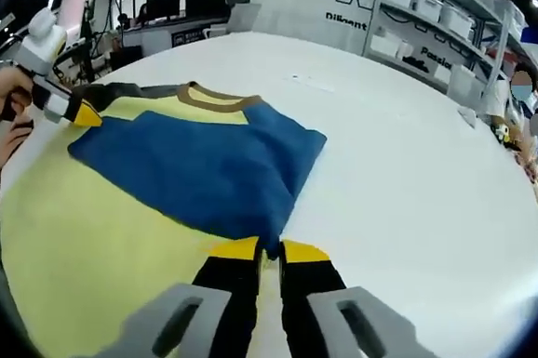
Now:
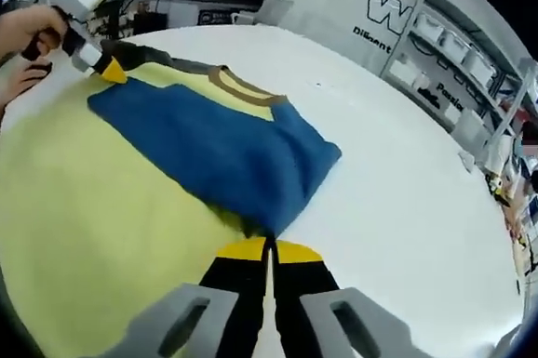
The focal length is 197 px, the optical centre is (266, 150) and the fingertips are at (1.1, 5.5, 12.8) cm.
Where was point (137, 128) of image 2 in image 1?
[114, 165]
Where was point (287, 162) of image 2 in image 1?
[267, 161]
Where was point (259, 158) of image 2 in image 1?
[237, 165]
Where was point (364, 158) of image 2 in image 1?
[353, 140]
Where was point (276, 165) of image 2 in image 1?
[257, 168]
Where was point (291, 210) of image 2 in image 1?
[281, 210]
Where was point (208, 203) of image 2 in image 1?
[193, 226]
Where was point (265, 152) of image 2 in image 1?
[243, 157]
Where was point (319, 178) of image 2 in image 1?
[305, 169]
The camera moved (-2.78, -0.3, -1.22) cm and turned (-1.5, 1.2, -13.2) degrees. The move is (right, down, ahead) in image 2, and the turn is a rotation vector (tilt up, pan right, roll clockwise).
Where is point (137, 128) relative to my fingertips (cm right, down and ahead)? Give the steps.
Same point in image 1: (114, 165)
Lens distortion: too large to triangulate
Estimated depth ≈ 17.3 cm
Right of the camera ≈ -13.5 cm
Down from the camera ≈ -2.2 cm
Offset = (right, down, depth) − fingertips = (-13.5, -2.2, 17.3) − (1.1, 5.5, 12.8) = (-14.6, -7.7, 4.5) cm
Between the fingers? no
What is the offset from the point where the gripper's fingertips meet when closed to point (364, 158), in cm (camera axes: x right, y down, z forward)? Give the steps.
Same point in image 1: (353, 140)
Lens distortion: too large to triangulate
Estimated depth ≈ 25.5 cm
Right of the camera ≈ 13.9 cm
Down from the camera ≈ 1.2 cm
Offset = (right, down, depth) − fingertips = (13.9, 1.2, 25.5) − (1.1, 5.5, 12.8) = (12.8, -4.3, 12.7) cm
Between the fingers? no
